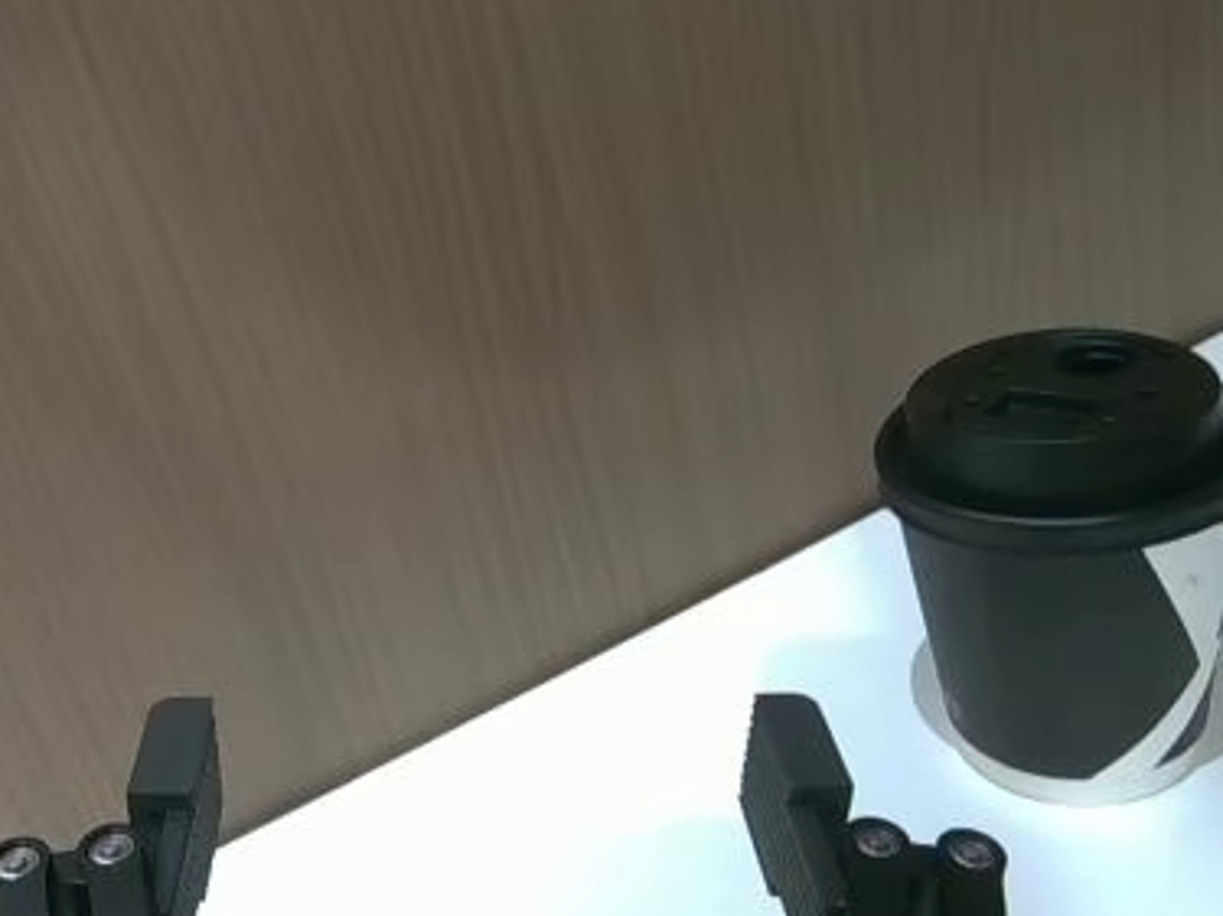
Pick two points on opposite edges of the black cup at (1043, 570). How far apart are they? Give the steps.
True size: about 12.2 cm
Endpoints: (994, 777), (1101, 330)
Apparent size = sqrt((1101 - 994)^2 + (777 - 330)^2) = 460 px
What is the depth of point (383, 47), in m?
0.366
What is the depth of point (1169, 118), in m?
0.510
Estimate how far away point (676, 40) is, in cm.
40.6
